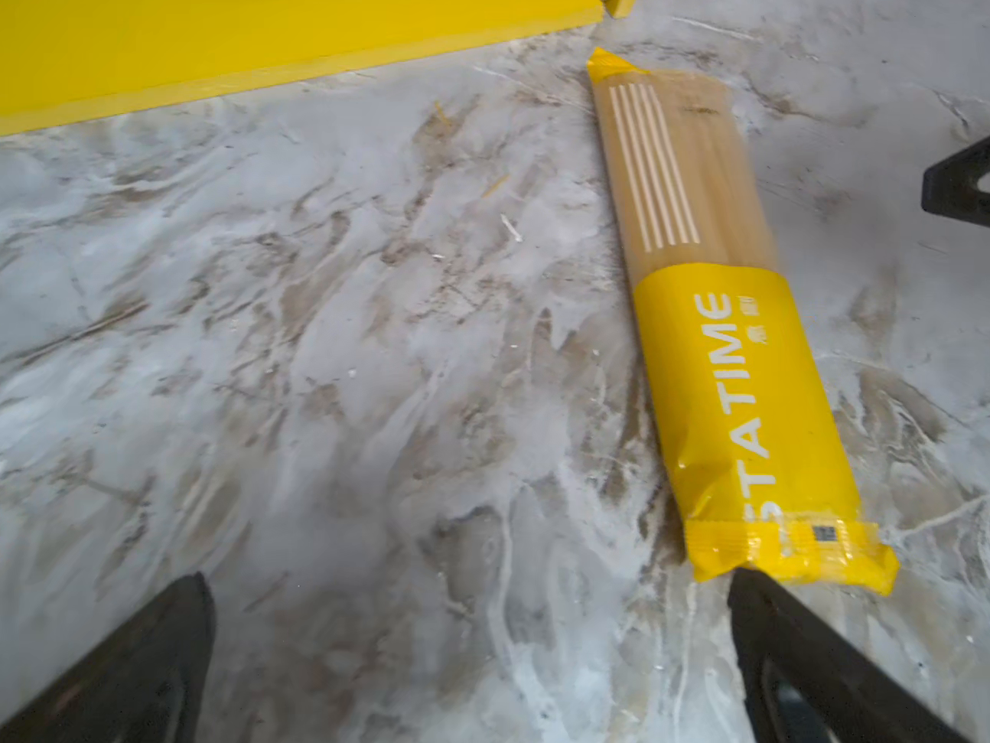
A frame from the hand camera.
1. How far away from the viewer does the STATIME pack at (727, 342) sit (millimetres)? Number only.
224
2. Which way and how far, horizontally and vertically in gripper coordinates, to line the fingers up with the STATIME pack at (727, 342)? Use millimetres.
right by 113, down by 22
